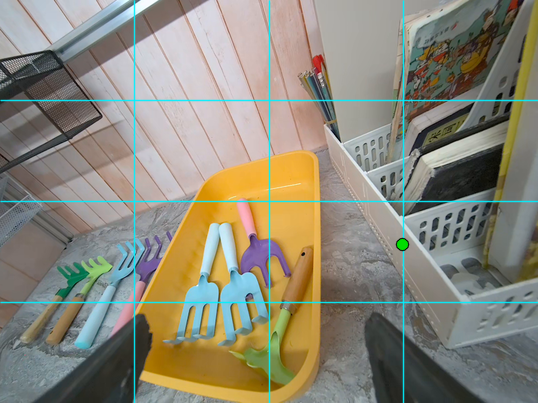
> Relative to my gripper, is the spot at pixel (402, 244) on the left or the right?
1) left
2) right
2
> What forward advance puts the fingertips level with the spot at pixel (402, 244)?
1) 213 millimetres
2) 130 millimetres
2
